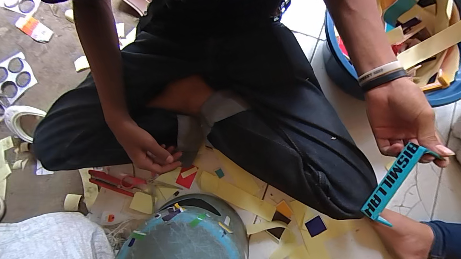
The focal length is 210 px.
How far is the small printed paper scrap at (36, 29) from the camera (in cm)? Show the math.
Endpoints: (18, 18), (49, 40)
Real size ≈ 13.5 cm
Apparent size = √((49 - 18)² + (40 - 18)²) = 38 px
Depth = focal length × real size / apparent size = 210 × 13.5 / 38 = 74.6 cm
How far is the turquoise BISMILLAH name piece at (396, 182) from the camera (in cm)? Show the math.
Endpoints: (425, 148), (374, 220)
Real size ≈ 11.7 cm
Apparent size = √((425 - 374)² + (220 - 148)²) = 88 px
Depth = focal length × real size / apparent size = 210 × 11.7 / 88 = 27.9 cm
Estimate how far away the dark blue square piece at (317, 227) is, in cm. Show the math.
Endpoints: (307, 231), (323, 222)
Real size ≈ 4.5 cm
Apparent size = √((323 - 307)² + (231 - 222)²) = 18 px
Depth = focal length × real size / apparent size = 210 × 4.5 / 18 = 52.5 cm
